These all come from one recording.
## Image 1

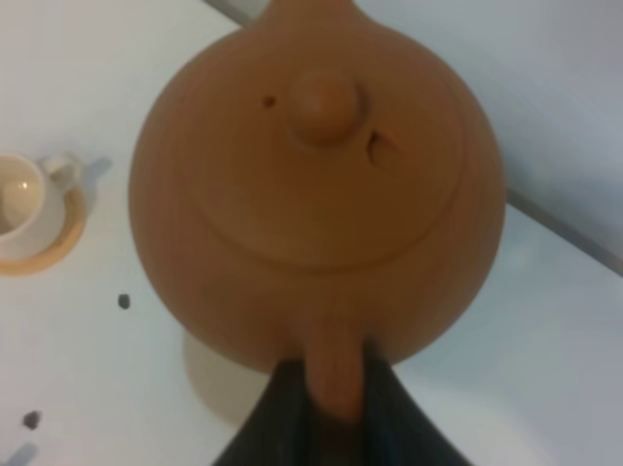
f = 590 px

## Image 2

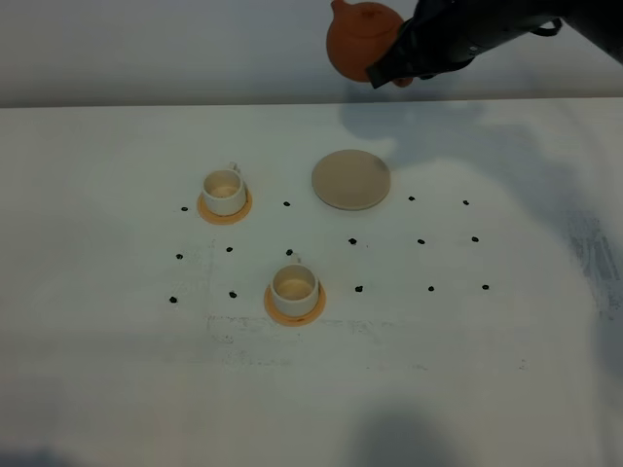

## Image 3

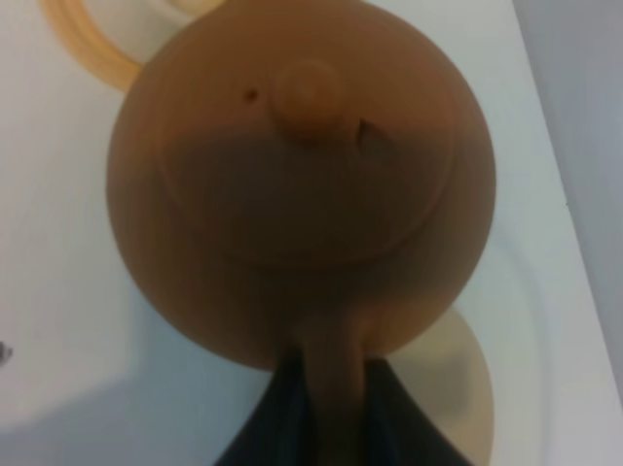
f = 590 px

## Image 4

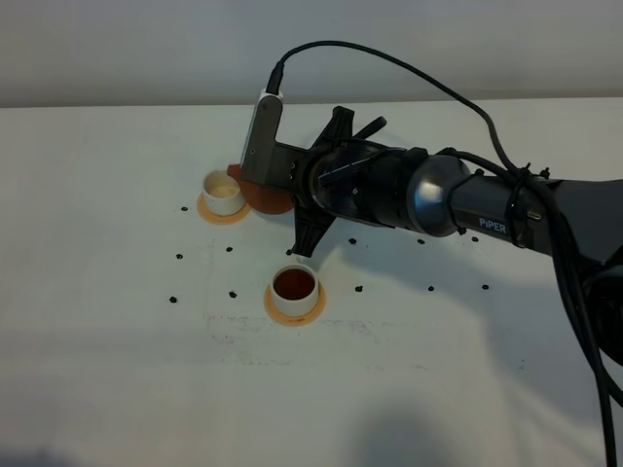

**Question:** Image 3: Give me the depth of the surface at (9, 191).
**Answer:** around 16.6 centimeters

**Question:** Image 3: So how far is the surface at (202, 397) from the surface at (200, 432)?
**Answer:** around 1.1 centimeters

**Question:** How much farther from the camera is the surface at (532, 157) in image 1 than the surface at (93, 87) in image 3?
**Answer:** 23.2 centimeters

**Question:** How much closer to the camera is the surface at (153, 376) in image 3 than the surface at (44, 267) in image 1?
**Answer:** 17.5 centimeters

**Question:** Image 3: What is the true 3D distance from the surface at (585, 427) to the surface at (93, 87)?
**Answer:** around 30.8 centimeters

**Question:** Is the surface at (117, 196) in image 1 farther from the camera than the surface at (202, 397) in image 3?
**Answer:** yes

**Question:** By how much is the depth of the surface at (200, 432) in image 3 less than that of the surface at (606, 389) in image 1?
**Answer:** 16.5 centimeters

